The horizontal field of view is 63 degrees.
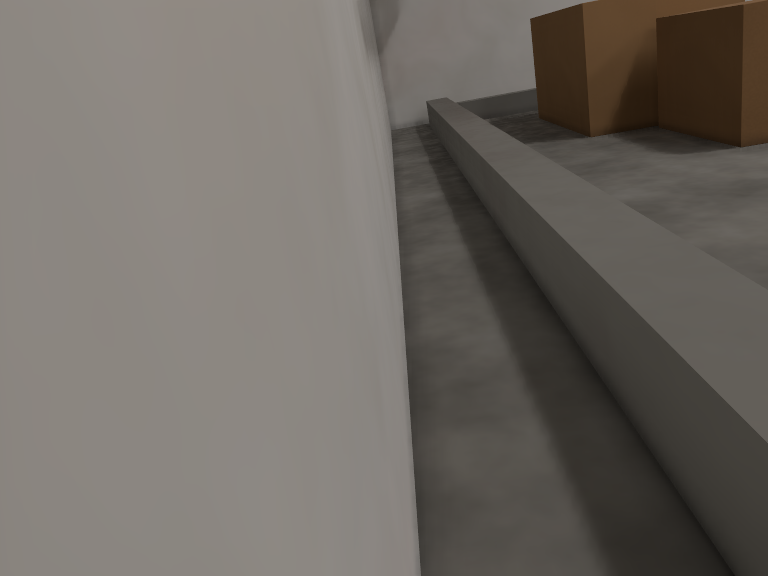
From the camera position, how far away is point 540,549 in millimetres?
554

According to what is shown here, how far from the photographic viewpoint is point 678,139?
2.15m

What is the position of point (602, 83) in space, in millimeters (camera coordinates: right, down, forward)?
(852, -797, 2428)

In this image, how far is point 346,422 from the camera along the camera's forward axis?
0.28 meters

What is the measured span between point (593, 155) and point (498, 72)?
6.689ft

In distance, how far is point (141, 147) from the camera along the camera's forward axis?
107 mm

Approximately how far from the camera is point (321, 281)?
273 millimetres

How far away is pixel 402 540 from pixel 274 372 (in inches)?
12.38

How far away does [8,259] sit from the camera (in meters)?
0.07

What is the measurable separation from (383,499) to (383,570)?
53mm

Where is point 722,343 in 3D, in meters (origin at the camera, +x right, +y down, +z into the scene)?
(0.292, 0.048, 0.538)

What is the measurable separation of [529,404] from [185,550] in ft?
2.35

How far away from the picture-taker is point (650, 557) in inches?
20.68

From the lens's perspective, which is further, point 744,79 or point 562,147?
point 562,147

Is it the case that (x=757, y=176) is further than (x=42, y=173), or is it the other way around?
(x=757, y=176)

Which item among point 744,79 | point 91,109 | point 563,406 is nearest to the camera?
point 91,109

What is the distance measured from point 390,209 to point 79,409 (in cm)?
129.7

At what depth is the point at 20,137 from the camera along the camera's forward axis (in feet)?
0.24

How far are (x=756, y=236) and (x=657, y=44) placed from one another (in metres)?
1.45

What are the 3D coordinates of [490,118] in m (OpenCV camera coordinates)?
(0.638, -1.016, 3.732)

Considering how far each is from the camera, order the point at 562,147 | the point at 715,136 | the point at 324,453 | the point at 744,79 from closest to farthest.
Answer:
the point at 324,453 < the point at 744,79 < the point at 715,136 < the point at 562,147

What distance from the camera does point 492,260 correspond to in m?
1.31

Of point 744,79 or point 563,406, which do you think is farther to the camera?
point 744,79
